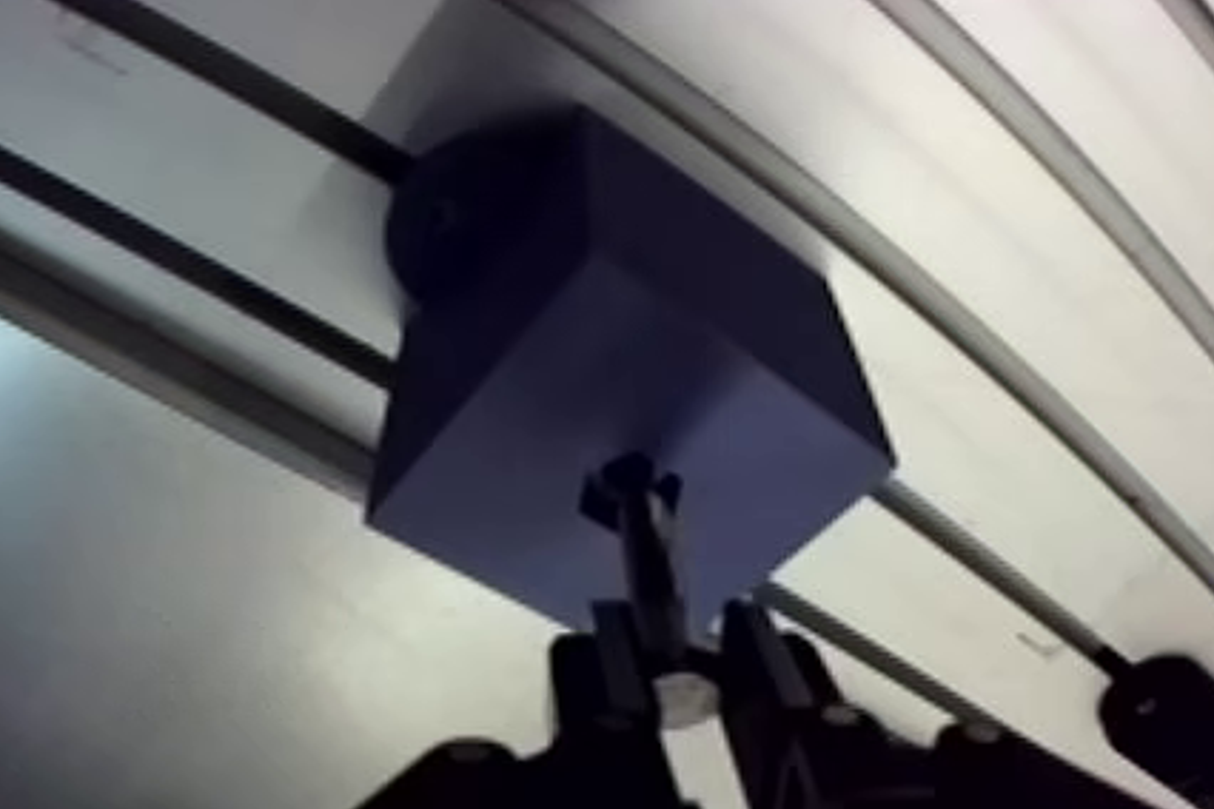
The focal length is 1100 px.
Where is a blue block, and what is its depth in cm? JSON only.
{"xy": [619, 331], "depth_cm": 18.1}
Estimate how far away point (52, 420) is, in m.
0.274
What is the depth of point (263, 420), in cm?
28.1
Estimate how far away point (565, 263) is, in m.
0.179
